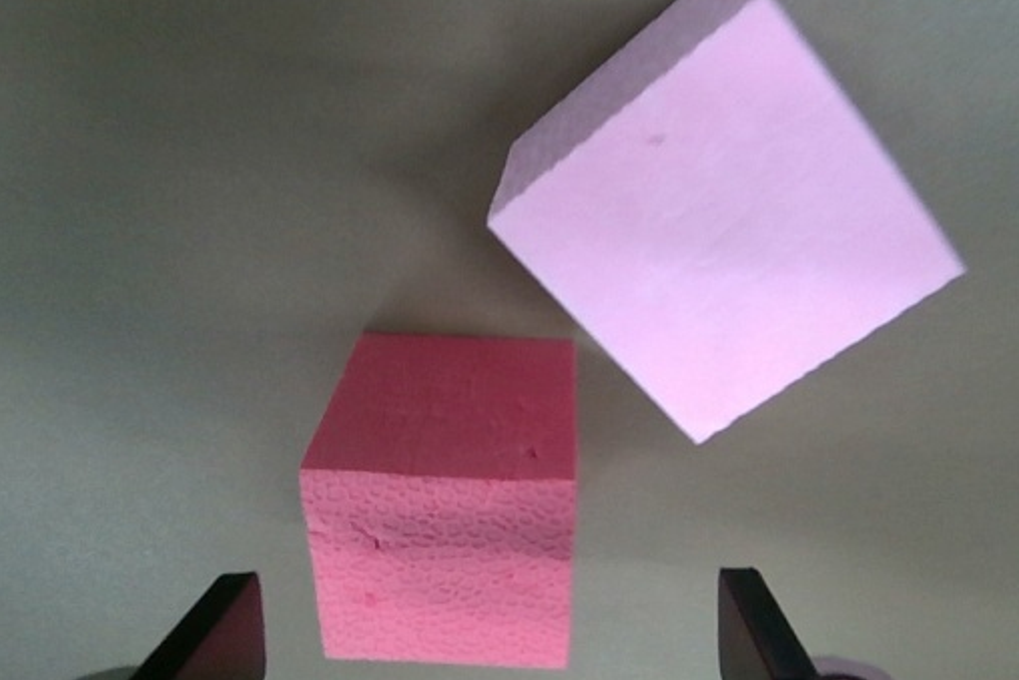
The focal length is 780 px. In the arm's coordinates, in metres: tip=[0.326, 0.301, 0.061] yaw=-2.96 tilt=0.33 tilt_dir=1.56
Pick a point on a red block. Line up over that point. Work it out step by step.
Red block: at (442, 502)
Where the gripper would land: (495, 558)
Offset right in the picture: about -0.010 m
Offset up in the picture: about 0.015 m
Picture right, in the arm's axes = (cos(yaw), sin(yaw)) = (cos(-2.96), sin(-2.96)) = (-0.984, -0.181)
Picture up, in the arm's axes = (-sin(yaw), cos(yaw)) = (0.181, -0.984)
Move = offset right * picture right + offset up * picture up = -0.010 * (-0.984, -0.181) + 0.015 * (0.181, -0.984) = (0.013, -0.013) m
New position = tip + move = (0.326, 0.301) + (0.013, -0.013) = (0.339, 0.288) m
Length of the move = sqrt(0.013^2 + (-0.013)^2) = 0.018 m
Lined up to begin with (within 0.02 m)? 0.018 < 0.02, so yes
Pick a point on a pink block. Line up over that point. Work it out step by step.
Pink block: at (729, 231)
Where the gripper would land: (495, 558)
Offset right in the picture: about 0.044 m
Offset up in the picture: about 0.077 m
Picture right, in the arm's axes = (cos(yaw), sin(yaw)) = (cos(-2.96), sin(-2.96)) = (-0.984, -0.181)
Picture up, in the arm's axes = (-sin(yaw), cos(yaw)) = (0.181, -0.984)
Move = offset right * picture right + offset up * picture up = 0.044 * (-0.984, -0.181) + 0.077 * (0.181, -0.984) = (-0.029, -0.084) m
New position = tip + move = (0.326, 0.301) + (-0.029, -0.084) = (0.297, 0.217) m
Length of the move = sqrt((-0.029)^2 + (-0.084)^2) = 0.089 m
Lined up to begin with (within 0.02 m)? 0.089 >= 0.02, so no
